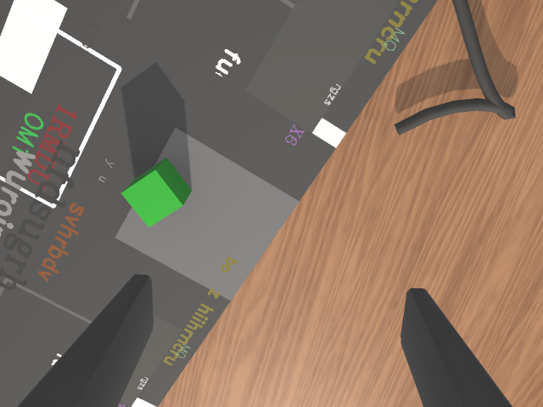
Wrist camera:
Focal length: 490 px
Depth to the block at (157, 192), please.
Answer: 211 mm.
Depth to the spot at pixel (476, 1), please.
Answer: 198 mm.
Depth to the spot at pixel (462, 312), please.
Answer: 251 mm.
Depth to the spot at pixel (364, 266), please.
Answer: 244 mm.
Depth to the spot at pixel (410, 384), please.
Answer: 269 mm.
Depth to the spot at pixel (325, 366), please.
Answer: 267 mm.
